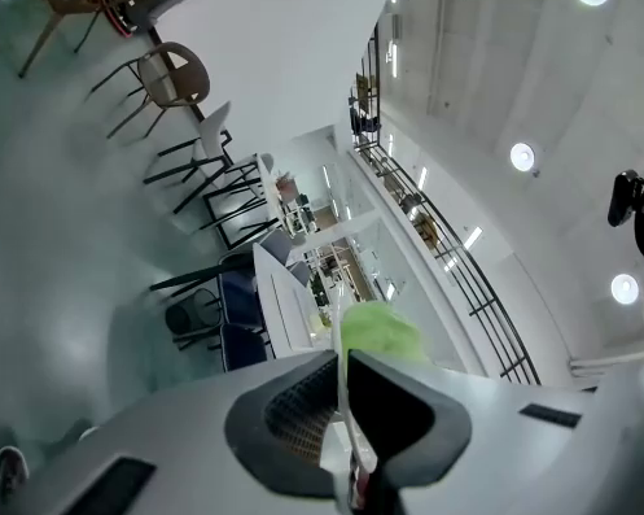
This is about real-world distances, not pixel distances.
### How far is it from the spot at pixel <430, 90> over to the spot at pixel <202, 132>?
roughly 6.55 meters

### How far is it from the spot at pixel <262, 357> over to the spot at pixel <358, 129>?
roughly 5.88 meters

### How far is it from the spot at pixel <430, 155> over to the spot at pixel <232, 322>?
roughly 6.12 meters

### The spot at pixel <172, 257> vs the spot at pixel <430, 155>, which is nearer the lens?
the spot at pixel <172, 257>

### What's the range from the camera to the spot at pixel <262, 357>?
roughly 1.11 meters

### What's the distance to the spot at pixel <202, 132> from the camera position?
roughly 1.12 meters

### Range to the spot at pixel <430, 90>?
roughly 4.21 meters

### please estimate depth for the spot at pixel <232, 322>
roughly 0.99 meters

